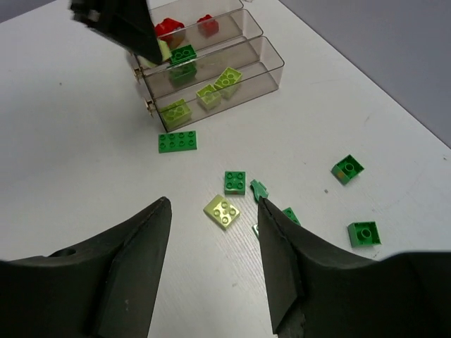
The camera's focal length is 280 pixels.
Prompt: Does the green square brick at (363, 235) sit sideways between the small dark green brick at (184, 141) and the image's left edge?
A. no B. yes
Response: A. no

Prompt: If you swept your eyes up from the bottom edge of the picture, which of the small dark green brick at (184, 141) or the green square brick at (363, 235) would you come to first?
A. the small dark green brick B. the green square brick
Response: B. the green square brick

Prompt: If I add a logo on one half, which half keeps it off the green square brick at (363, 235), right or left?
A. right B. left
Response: B. left

